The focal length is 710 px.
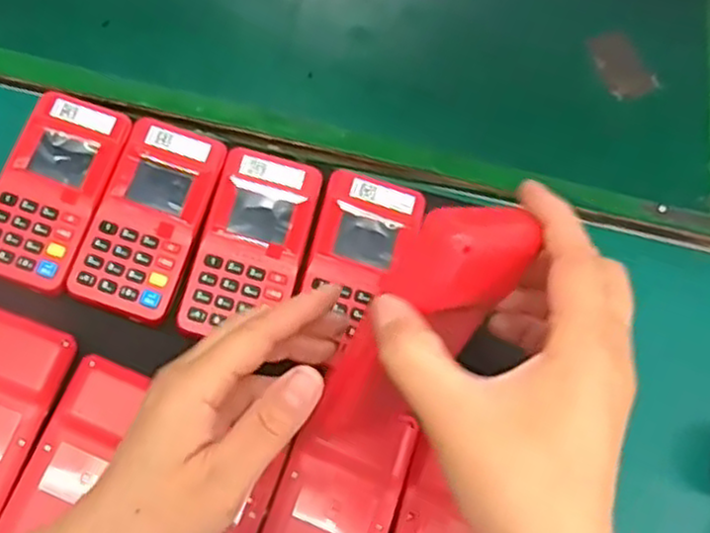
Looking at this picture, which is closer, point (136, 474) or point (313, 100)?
point (136, 474)

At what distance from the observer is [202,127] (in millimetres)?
457

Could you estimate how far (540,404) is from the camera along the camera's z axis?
262 mm

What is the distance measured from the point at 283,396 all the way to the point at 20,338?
0.178m

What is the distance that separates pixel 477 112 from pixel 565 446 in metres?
0.292

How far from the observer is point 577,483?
0.848ft

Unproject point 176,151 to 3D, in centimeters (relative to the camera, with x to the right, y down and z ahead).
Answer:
(-11.1, -7.1, 42.8)

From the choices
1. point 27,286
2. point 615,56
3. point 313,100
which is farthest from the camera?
point 615,56

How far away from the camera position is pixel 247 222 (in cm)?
42.3

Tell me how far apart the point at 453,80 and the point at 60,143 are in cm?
26.7

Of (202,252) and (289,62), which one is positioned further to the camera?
(289,62)

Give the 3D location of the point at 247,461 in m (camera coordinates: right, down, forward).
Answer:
(-0.043, 0.076, 0.280)

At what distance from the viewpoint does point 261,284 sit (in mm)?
414

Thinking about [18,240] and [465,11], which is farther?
[465,11]

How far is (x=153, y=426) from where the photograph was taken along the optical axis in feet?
0.923

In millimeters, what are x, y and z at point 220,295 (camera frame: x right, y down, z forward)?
(-79, 16, 407)

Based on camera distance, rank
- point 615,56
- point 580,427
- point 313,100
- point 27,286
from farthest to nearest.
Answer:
point 615,56, point 313,100, point 27,286, point 580,427

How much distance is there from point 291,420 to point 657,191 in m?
0.340

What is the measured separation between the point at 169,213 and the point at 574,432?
25.7 cm

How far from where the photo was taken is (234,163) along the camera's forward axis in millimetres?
434

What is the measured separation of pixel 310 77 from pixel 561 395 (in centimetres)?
30.1

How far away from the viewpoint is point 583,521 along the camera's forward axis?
26.1 cm

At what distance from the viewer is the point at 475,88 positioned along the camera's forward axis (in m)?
0.503
